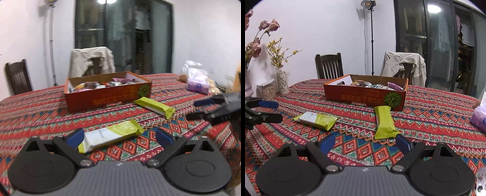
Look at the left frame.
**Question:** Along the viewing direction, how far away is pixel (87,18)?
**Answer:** 1.690 metres

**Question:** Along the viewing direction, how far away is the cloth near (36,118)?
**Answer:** 0.308 metres

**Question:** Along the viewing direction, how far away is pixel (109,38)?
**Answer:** 2.250 metres

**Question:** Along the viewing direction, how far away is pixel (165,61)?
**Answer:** 2.604 metres

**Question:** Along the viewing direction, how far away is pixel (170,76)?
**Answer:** 0.838 metres

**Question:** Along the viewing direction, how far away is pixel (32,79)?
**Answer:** 1.017 metres

